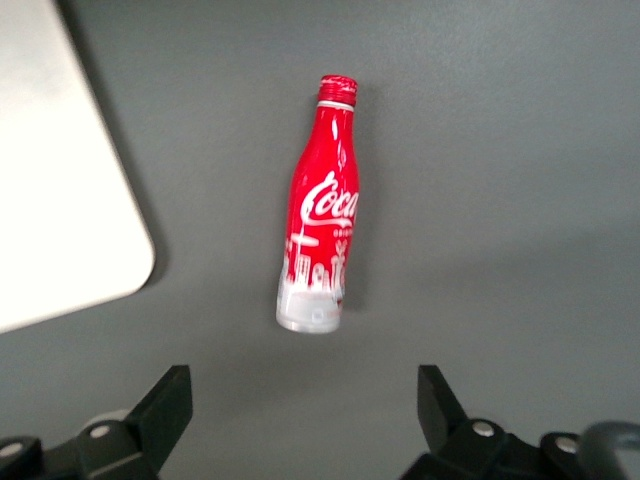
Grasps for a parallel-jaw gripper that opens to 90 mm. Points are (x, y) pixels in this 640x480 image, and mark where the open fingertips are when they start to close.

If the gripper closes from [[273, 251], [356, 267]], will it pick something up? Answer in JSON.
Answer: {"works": true}

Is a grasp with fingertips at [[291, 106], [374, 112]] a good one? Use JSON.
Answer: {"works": false, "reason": "off_balance"}

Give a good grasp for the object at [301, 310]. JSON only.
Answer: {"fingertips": [[276, 200], [369, 212]]}

